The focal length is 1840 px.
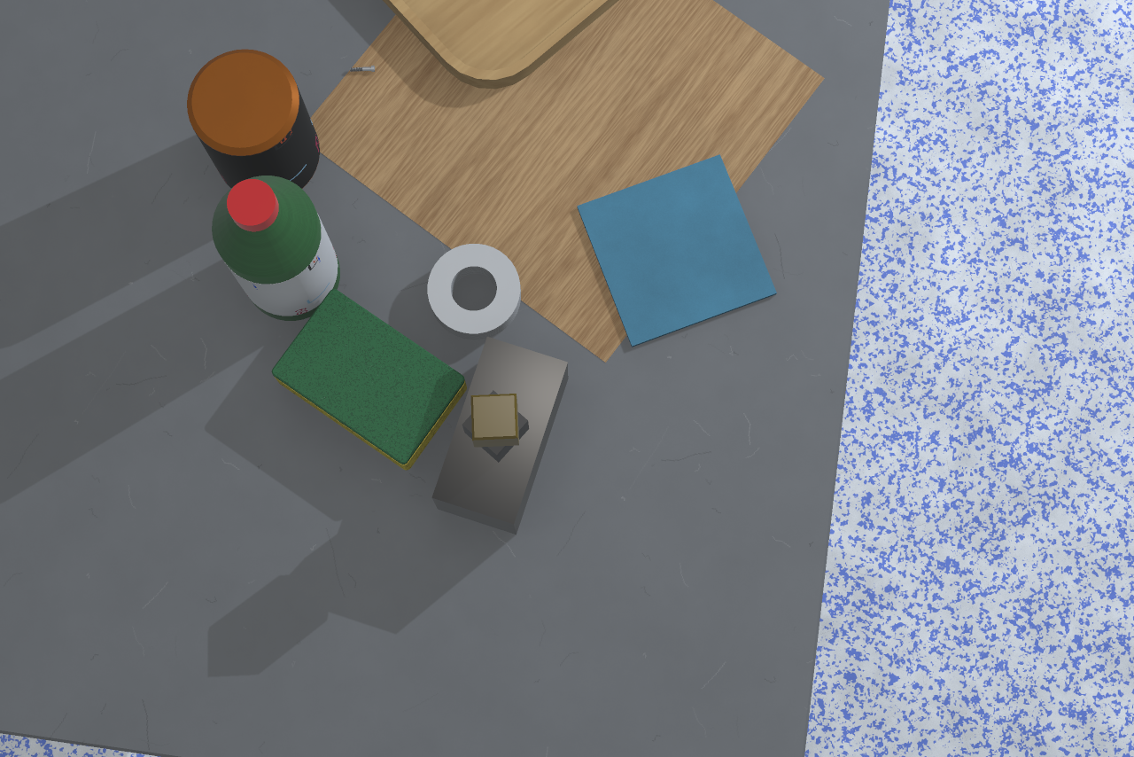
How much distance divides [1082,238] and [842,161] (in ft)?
2.585

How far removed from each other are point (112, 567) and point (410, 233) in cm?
31.0

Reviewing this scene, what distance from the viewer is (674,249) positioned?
1298 mm

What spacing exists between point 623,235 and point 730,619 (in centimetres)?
27.8

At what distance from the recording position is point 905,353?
1.987 metres

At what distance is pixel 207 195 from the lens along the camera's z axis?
1311 millimetres

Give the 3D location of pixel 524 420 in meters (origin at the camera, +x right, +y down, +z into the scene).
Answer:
(-0.027, 0.027, 1.190)

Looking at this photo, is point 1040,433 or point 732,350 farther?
point 1040,433

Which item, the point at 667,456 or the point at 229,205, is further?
the point at 667,456

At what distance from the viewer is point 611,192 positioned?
51.60 inches

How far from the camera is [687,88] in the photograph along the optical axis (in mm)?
1327

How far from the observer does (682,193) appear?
1306mm

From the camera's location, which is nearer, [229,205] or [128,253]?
[229,205]

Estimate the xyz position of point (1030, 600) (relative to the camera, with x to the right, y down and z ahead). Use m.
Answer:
(0.486, 0.233, 1.932)

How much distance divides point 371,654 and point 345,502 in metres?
0.106

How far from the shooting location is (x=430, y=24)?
1.334 m

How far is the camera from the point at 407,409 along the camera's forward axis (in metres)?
1.247
